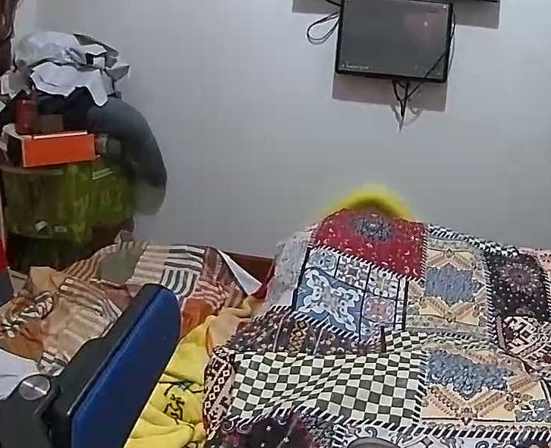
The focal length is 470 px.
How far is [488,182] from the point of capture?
5.171 ft

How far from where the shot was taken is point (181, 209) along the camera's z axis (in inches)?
76.61

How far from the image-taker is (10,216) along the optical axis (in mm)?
1650

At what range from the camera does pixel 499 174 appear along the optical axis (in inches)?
61.21

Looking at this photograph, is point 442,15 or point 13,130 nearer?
point 442,15

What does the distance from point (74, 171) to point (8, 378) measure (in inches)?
38.34

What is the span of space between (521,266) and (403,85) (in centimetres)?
87.7

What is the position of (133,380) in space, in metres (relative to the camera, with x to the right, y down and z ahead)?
(-0.035, 0.037, 0.103)

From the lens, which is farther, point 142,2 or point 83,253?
point 142,2

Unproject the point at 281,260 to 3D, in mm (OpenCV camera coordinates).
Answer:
(12, 75, 971)

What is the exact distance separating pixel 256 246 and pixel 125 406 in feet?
5.933

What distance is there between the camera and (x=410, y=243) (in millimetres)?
997

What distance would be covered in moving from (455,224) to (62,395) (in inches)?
68.14

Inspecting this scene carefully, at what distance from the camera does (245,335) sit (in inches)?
31.09

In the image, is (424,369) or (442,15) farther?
(442,15)

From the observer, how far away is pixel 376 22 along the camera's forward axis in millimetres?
1451

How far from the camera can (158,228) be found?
200.6 cm

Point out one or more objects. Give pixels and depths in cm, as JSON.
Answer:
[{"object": "patchwork bedspread", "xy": [435, 351], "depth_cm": 61.7}, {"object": "yellow blanket", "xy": [146, 442], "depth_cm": 53.5}]
